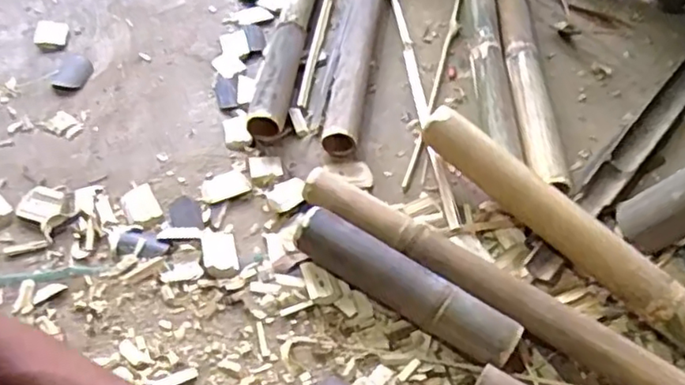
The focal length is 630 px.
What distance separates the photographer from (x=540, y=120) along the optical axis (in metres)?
0.886

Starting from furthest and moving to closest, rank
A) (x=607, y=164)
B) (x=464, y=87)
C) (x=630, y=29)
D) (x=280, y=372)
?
(x=630, y=29), (x=464, y=87), (x=607, y=164), (x=280, y=372)

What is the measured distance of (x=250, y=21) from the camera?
1.028 m

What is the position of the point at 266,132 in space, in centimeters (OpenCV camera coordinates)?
(-10.4, -8.1, 84.4)

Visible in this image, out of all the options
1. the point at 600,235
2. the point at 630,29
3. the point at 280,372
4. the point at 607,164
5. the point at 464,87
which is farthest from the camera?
the point at 630,29

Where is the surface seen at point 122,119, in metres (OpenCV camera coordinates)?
(-0.309, -0.102, 0.860)

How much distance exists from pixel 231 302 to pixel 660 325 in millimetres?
472

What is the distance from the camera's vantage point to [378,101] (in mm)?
941

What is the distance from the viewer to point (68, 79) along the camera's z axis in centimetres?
89.1

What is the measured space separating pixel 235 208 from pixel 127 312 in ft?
0.603

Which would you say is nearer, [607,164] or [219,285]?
[219,285]

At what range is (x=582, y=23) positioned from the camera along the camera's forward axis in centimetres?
109.0

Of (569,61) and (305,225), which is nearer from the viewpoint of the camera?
(305,225)

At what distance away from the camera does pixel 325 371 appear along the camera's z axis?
0.675m

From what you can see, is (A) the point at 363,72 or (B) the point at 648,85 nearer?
(A) the point at 363,72

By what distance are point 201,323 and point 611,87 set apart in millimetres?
730

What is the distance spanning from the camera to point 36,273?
700 mm

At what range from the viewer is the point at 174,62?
0.947m

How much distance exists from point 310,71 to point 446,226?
33.0cm

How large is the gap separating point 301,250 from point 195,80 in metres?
0.348

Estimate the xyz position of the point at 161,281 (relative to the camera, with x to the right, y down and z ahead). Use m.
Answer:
(-0.208, 0.101, 0.709)

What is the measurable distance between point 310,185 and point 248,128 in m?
0.143

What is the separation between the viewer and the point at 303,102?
0.916 metres
